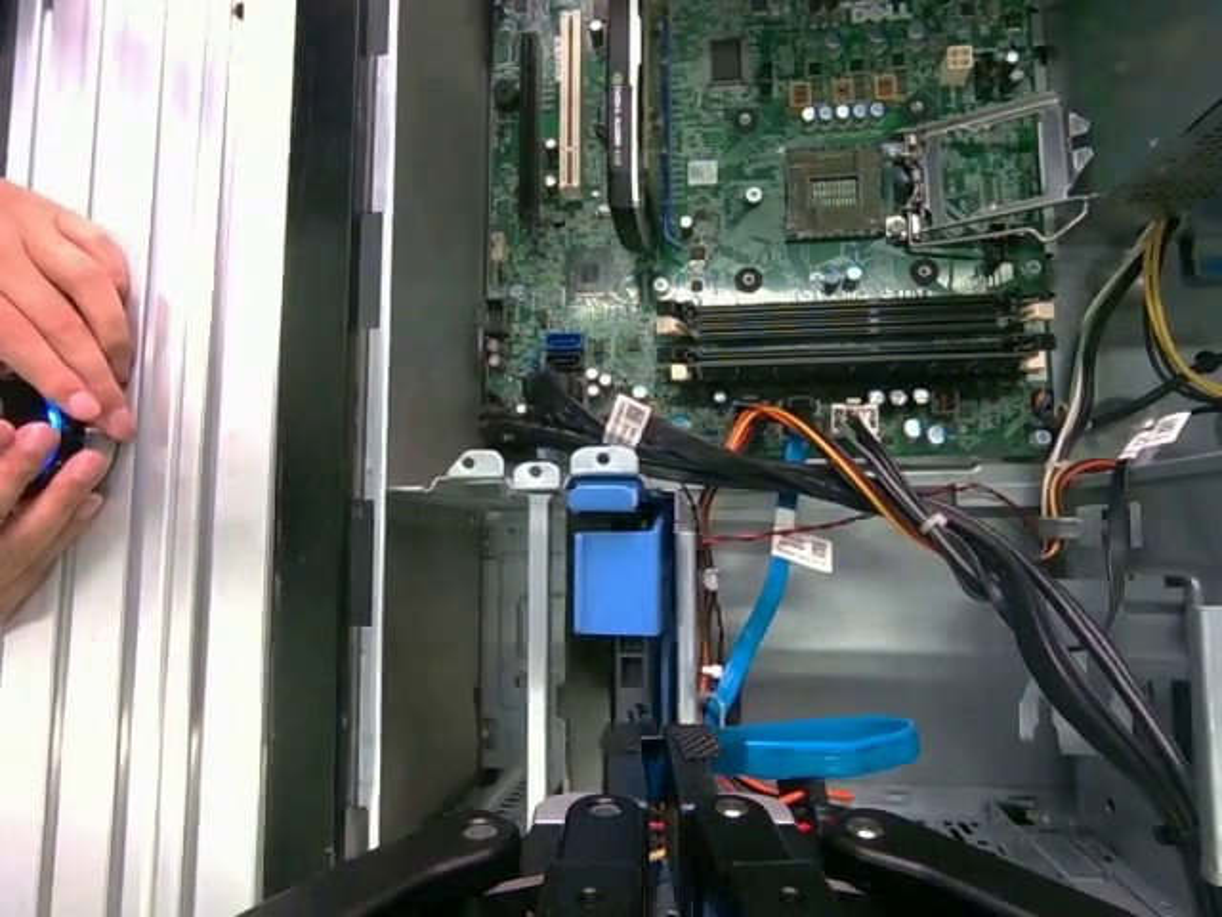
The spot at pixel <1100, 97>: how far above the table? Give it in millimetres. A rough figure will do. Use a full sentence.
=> The spot at pixel <1100, 97> is 53 millimetres above the table.
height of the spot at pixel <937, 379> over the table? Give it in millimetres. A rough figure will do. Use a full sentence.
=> The spot at pixel <937, 379> is 22 millimetres above the table.
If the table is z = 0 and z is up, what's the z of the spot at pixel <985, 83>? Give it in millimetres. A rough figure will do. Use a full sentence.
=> The spot at pixel <985, 83> is 19 millimetres above the table.
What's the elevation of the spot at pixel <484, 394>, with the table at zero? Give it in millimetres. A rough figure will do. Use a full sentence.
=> The spot at pixel <484, 394> is 28 millimetres above the table.
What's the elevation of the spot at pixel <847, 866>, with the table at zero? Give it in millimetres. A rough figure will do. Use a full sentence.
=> The spot at pixel <847, 866> is 238 millimetres above the table.
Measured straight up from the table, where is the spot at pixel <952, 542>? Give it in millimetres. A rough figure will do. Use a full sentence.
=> Relative to the table, the height of the spot at pixel <952, 542> is 76 millimetres.
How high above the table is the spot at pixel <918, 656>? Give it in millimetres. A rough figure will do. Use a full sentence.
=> Relative to the table, the height of the spot at pixel <918, 656> is 0 millimetres.
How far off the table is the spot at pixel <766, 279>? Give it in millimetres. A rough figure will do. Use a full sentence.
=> The spot at pixel <766, 279> is 17 millimetres above the table.
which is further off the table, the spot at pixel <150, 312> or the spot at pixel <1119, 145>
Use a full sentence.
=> The one that's higher is the spot at pixel <1119, 145>.
